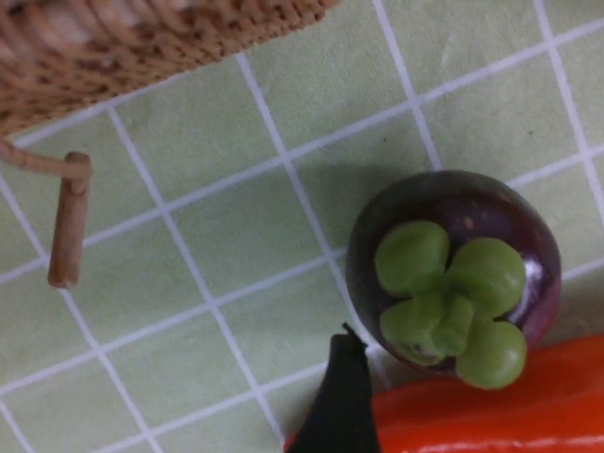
Looking through the camera, the carrot at [520, 409] is about 188 mm away.
In camera coordinates, pixel [86, 175] has a depth of 171 mm.
Measured from the camera, pixel [445, 275] is 148 mm away.
In camera coordinates, pixel [535, 44] has a depth of 188 mm.
From the viewpoint of this photo, pixel [128, 196] is 201 mm away.
Pixel [440, 26] is at a depth of 187 mm.
